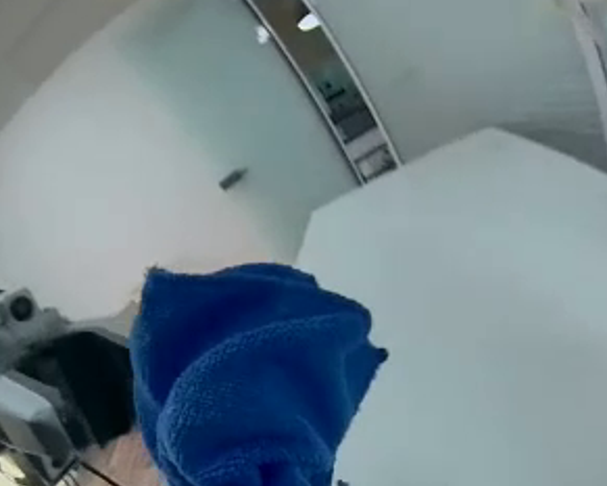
Q: 0.3 metres: is the spot at pixel (x=472, y=261) farther than that from the camera?
A: yes
Q: Need depth of the bunched blue cloth located at (x=245, y=380) from the camera.
A: 0.09 metres
Q: Tell me the distance from the viewpoint to the spot at pixel (x=215, y=111).
A: 2.32 metres
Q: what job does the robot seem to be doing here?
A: It looks like it's wiping or about to wipe a white surface with a cloth.
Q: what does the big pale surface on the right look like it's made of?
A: smooth white board or laminate
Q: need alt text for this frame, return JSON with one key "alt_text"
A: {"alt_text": "Wrist camera view of a bunched blue cloth in front of a plain white surface, with a pale wall or door panel behind"}
Q: Depth to the spot at pixel (x=551, y=451), please.
A: 0.16 metres
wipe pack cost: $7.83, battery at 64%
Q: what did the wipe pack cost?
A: The wipe pack cost $7.83.
